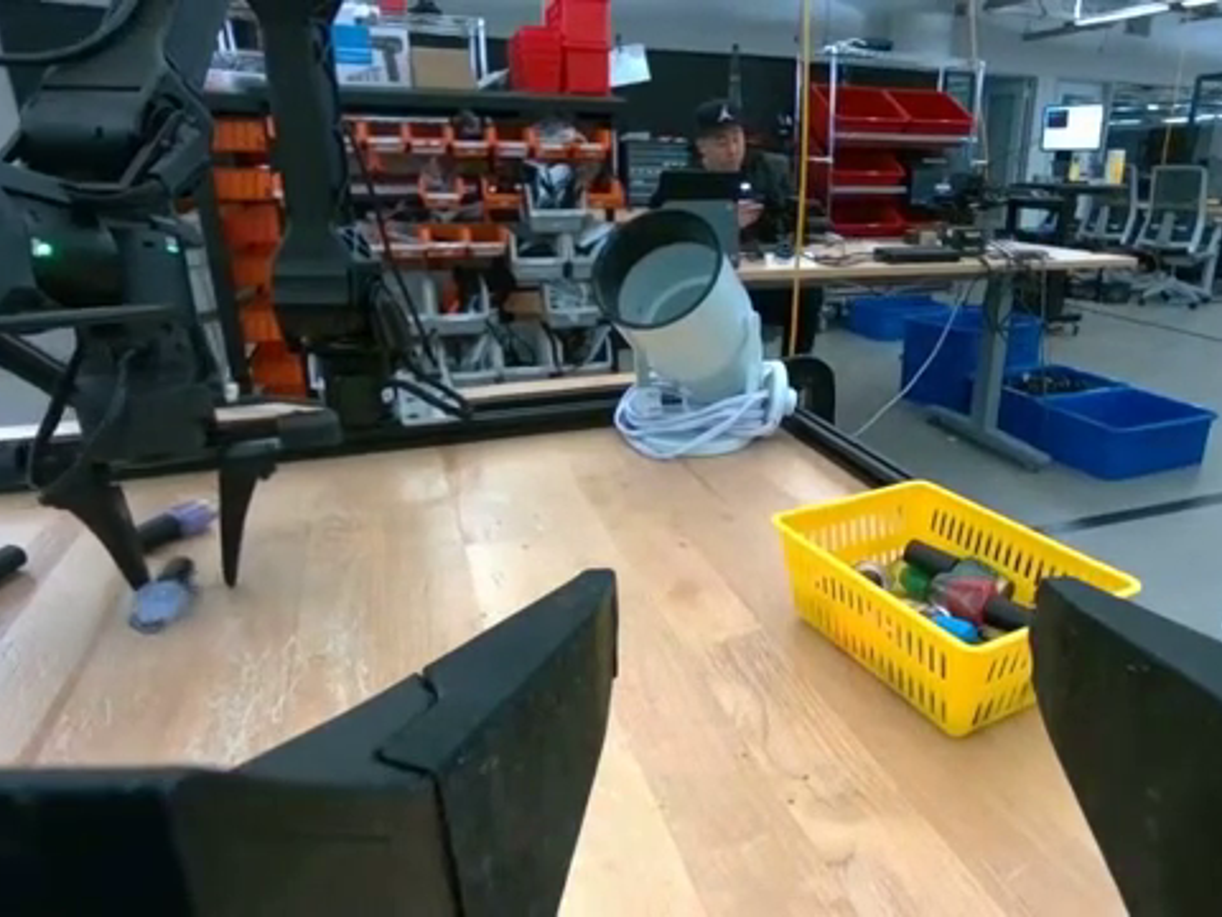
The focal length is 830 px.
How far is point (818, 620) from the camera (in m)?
0.429
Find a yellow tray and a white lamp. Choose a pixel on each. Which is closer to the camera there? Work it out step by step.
Yellow tray: at (968, 683), depth ≈ 34.2 cm
White lamp: at (709, 398), depth ≈ 69.9 cm
Comparison: 34.2 < 69.9
Answer: yellow tray
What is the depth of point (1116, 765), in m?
0.085
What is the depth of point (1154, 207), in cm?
487.9
